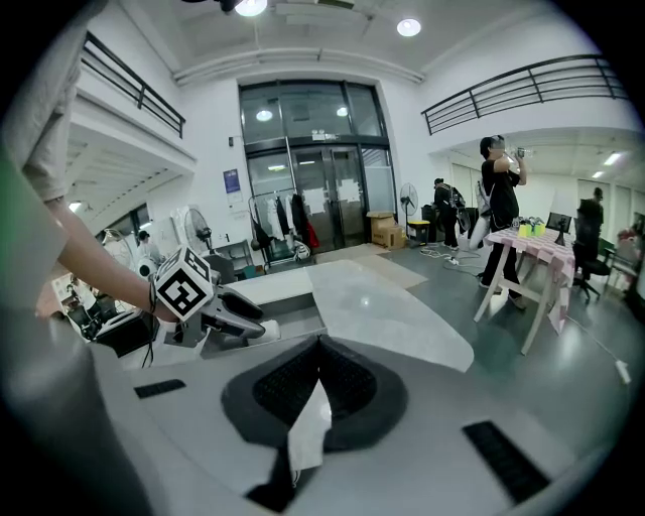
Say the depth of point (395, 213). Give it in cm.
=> About 372.7 cm.
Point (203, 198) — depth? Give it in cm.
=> I'd estimate 239.4 cm.
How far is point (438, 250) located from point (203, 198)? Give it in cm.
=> Roughly 470.1 cm.
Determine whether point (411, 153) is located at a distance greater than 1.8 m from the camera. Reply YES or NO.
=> YES
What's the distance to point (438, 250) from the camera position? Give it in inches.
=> Maybe 100.7 in.
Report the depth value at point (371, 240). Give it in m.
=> Looks like 3.648 m.
